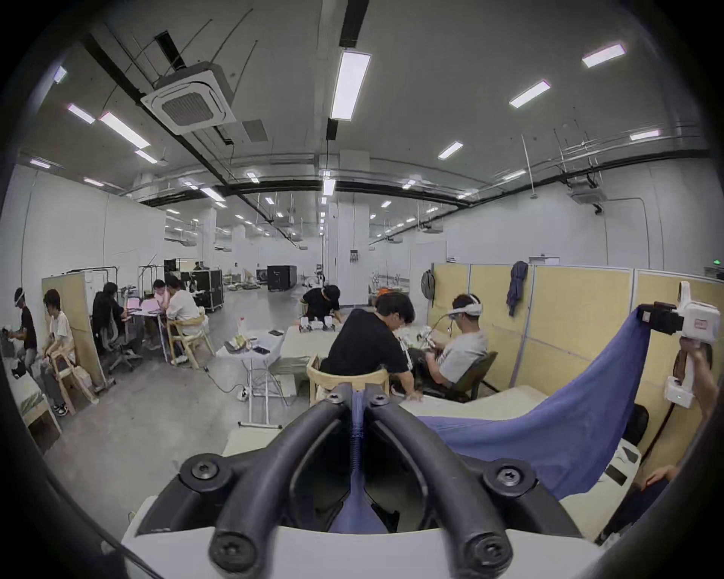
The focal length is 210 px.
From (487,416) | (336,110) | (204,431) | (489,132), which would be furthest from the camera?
(489,132)

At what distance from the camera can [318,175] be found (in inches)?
222.97

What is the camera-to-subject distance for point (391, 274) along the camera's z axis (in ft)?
26.166

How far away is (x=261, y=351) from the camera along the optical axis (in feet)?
4.674

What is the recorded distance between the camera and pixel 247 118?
12.557ft

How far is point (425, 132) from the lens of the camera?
4902mm

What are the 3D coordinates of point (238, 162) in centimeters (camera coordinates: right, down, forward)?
(-392.1, -405.1, 525.3)

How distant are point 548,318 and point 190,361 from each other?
4.024 metres

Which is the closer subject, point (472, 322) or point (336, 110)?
point (472, 322)

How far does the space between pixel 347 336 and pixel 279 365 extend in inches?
37.95

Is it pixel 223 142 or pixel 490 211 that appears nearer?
pixel 223 142

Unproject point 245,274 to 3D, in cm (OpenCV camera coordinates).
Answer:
(-442.1, -61.2, 733.3)

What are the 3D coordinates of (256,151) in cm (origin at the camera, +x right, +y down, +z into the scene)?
(-346.1, -455.8, 551.5)

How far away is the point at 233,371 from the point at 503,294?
3.347 metres

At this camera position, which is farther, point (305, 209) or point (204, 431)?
point (305, 209)

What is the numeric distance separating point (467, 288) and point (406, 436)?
2841mm

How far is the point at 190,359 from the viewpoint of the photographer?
7.078 ft

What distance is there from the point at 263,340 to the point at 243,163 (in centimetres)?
616.8

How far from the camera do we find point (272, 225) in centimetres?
735.4

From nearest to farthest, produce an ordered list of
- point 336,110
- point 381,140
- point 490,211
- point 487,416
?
1. point 487,416
2. point 336,110
3. point 381,140
4. point 490,211

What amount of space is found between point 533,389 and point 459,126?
622.4cm

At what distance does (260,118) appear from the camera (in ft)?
12.969

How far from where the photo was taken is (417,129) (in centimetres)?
478.3
